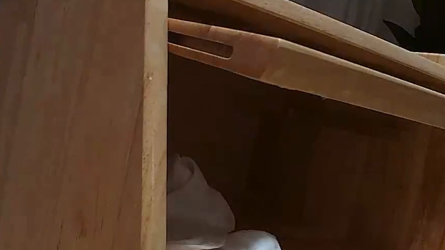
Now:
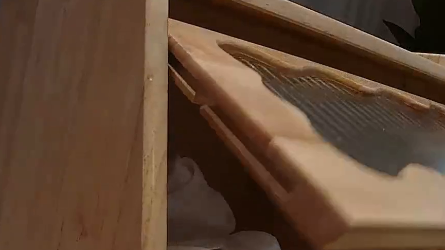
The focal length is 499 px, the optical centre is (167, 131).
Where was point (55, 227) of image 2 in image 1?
[55, 226]
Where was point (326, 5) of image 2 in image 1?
[326, 5]
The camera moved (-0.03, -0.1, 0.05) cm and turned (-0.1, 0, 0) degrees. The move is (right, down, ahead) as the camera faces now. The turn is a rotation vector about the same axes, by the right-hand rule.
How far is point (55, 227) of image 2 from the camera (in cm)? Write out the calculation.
Same point in image 1: (55, 226)
Lens distortion: small
Corrected for the turn = (55, 226) rotated by (0.1, 0, 0) degrees = (55, 225)
Disparity in y = 225 - 227 = -2 px, too small to triangulate
Depth by eye: about 30.6 cm
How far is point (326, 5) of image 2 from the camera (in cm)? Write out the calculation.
Same point in image 1: (326, 5)
Lens distortion: small
Corrected for the turn = (326, 5) rotated by (0.1, 0, 0) degrees = (326, 4)
Disparity in y = 4 - 5 = -1 px, too small to triangulate
Depth by eye: about 148.9 cm
